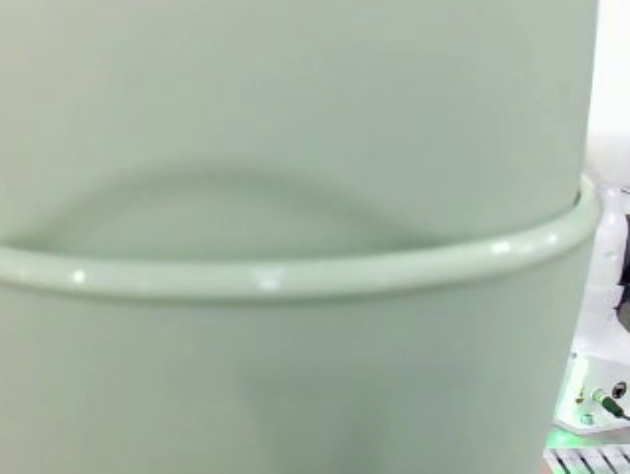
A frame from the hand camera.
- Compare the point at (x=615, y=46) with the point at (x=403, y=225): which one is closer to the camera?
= point at (x=403, y=225)
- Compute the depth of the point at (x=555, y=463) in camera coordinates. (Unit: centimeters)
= 74.7
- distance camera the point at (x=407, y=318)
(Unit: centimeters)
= 5.7
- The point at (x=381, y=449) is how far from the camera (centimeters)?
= 6.2
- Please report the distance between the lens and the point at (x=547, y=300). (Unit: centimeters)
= 6.5
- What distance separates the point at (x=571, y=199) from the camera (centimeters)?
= 6.8
